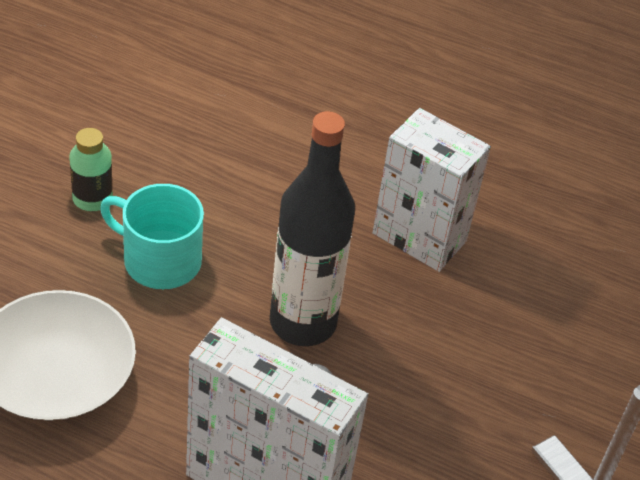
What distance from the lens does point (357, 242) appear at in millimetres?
1570

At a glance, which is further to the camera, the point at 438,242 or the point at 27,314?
the point at 438,242

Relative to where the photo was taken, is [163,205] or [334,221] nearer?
[334,221]

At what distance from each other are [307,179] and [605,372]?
16.62 inches

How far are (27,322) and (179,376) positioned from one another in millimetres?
173

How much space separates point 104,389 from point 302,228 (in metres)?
0.272

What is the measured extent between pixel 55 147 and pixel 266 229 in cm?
28.5

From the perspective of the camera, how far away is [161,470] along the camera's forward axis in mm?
1341

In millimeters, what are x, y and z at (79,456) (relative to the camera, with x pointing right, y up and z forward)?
(-242, -218, 1344)

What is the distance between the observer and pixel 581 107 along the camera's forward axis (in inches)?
69.48

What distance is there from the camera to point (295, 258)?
4.459 ft

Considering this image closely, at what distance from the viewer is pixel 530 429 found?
1.414 meters

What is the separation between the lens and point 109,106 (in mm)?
1686

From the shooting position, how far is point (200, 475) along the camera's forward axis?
1.324 meters

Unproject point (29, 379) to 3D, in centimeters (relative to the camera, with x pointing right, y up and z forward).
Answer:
(-30.4, -14.6, 139.5)

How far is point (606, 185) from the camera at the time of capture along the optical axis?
1.671m

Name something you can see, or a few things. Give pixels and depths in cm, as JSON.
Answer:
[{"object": "bottle", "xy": [313, 242], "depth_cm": 133.3}, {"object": "mug", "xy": [163, 223], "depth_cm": 154.1}]

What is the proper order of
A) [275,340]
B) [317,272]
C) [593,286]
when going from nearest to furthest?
[317,272] < [275,340] < [593,286]
